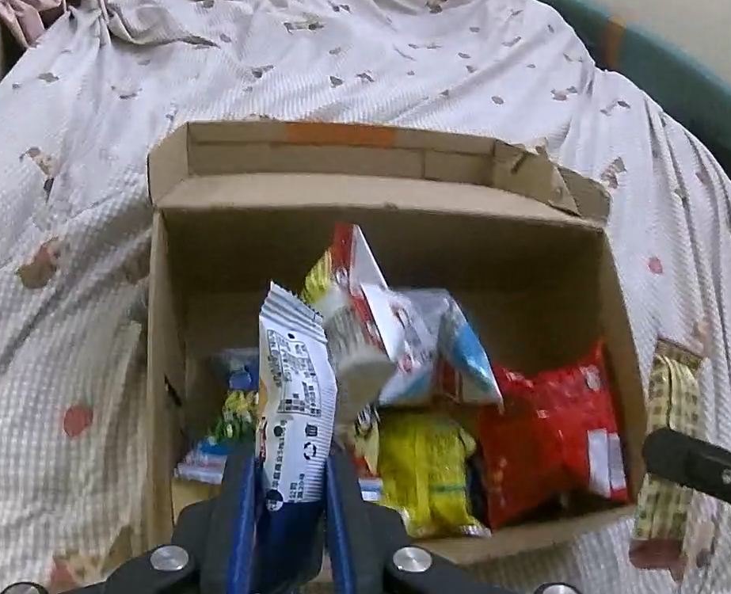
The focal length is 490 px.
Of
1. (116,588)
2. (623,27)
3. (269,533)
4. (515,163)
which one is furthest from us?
(623,27)

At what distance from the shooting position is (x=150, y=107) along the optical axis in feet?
1.96

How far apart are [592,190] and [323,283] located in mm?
218

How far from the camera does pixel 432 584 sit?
0.229 ft

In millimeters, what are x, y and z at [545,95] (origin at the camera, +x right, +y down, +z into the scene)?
(322, -351, 761)

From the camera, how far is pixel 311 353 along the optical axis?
0.12 m

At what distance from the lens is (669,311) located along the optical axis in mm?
458

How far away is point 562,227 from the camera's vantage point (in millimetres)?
298

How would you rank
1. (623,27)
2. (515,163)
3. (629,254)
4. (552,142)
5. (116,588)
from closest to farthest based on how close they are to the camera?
(116,588)
(515,163)
(629,254)
(552,142)
(623,27)

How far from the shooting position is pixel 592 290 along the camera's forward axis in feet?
1.03

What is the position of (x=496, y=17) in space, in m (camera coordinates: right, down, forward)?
(0.333, -0.665, 0.999)

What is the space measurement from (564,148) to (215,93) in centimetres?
49.0

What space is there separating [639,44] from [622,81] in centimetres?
37.9

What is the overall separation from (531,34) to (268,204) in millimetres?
975

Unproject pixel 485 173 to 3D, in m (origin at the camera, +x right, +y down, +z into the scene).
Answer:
(0.119, -0.121, 0.457)

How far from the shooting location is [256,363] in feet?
0.88

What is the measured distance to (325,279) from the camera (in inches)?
9.47

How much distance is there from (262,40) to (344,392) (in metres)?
0.82

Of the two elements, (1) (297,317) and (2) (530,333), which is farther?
(2) (530,333)

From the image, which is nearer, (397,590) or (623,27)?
(397,590)

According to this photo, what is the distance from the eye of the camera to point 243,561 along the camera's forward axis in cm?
7.8

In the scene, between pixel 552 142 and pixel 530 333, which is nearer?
pixel 530 333

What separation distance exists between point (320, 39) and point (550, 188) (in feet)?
2.15
